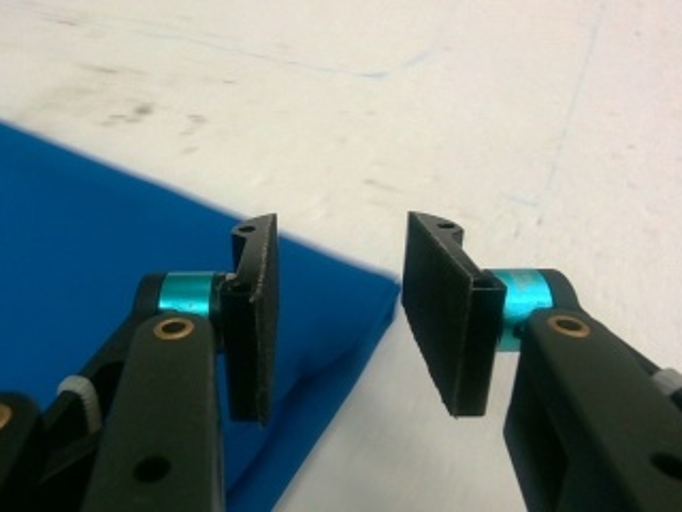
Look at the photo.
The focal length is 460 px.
Query: How far off is the cloth at 5,214 from whoever took this picture? Give it in inches. Digits only.
Result: 7.3
Query: What is the Euclidean distance between the cloth at 5,214 and the point at 542,186? Give it in inches. Digits only.
Result: 8.7
Query: camera distance: the point at 542,186 less than the point at 393,318? True or false?
Result: False
Query: Given the point at 275,116 and the point at 614,274, return the one closer to the camera.
Result: point at 614,274
Query: Report the point-to-point distance between the point at 393,318 and the point at 107,397. Give it in inches. Digits only.
Result: 4.1
Query: How far is the point at 13,233 to the point at 275,116? Give it in inches. Digits only.
Result: 4.9
